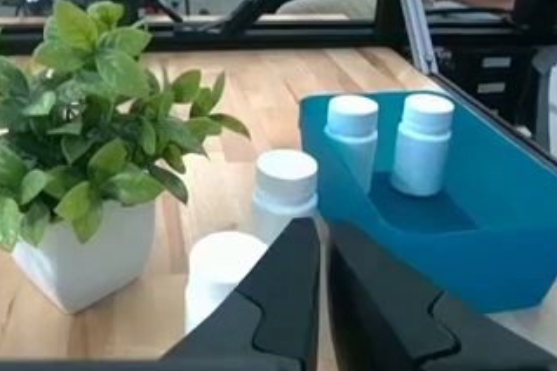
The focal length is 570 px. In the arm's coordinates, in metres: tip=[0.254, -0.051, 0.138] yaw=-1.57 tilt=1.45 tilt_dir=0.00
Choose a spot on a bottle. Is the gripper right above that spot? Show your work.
Bottle: at (427, 115)
Going straight down, the gripper lands: below the picture
Gap right in the picture ≈ 0.109 m
Gap up in the picture ≈ 0.295 m
Picture right, in the arm's axes = (cos(yaw), sin(yaw)) = (cos(-1.57), sin(-1.57)) = (0.001, -1.000)
Picture up, in the arm's axes = (-sin(yaw), cos(yaw)) = (1.000, 0.001)
Move = gap right × picture right + gap up × picture up = 0.109 × (0.001, -1.000) + 0.295 × (1.000, 0.001) = (0.295, -0.109) m
Target = tip + move = (0.254, -0.051) + (0.295, -0.109) = (0.549, -0.160) m
Distance to move = √(0.295² + (-0.109)²) = 0.314 m
Lined up (within 0.02 m)? 0.314 ≥ 0.02, so no
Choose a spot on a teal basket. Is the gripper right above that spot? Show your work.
Teal basket: at (488, 236)
Going straight down, the gripper lands: below the picture
Gap right in the picture ≈ 0.108 m
Gap up in the picture ≈ 0.151 m
Picture right, in the arm's axes = (cos(yaw), sin(yaw)) = (cos(-1.57), sin(-1.57)) = (0.001, -1.000)
Picture up, in the arm's axes = (-sin(yaw), cos(yaw)) = (1.000, 0.001)
Move = gap right × picture right + gap up × picture up = 0.108 × (0.001, -1.000) + 0.151 × (1.000, 0.001) = (0.151, -0.108) m
Target = tip + move = (0.254, -0.051) + (0.151, -0.108) = (0.405, -0.159) m
Distance to move = √(0.151² + (-0.108)²) = 0.186 m
Lined up (within 0.02 m)? 0.186 ≥ 0.02, so no
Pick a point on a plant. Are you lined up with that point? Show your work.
Plant: at (75, 138)
Going straight down, the gripper lands: below the picture
Gap right in the picture ≈ -0.095 m
Gap up in the picture ≈ 0.134 m
Picture right, in the arm's axes = (cos(yaw), sin(yaw)) = (cos(-1.57), sin(-1.57)) = (0.001, -1.000)
Picture up, in the arm's axes = (-sin(yaw), cos(yaw)) = (1.000, 0.001)
Move = gap right × picture right + gap up × picture up = -0.095 × (0.001, -1.000) + 0.134 × (1.000, 0.001) = (0.134, 0.095) m
Target = tip + move = (0.254, -0.051) + (0.134, 0.095) = (0.388, 0.044) m
Distance to move = √(0.134² + 0.095²) = 0.164 m
Lined up (within 0.02 m)? 0.164 ≥ 0.02, so no
